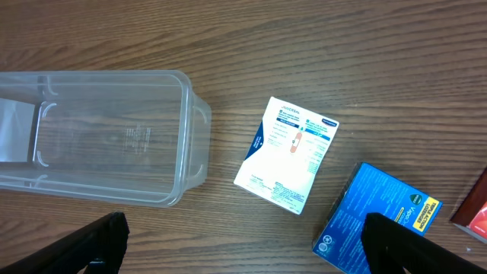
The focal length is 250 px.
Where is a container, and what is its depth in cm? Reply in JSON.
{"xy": [105, 129], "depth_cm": 36.8}
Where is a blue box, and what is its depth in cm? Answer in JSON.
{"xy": [374, 193], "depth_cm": 25.3}
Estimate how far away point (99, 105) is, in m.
0.375
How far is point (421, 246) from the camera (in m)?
0.065
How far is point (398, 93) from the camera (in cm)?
28.4
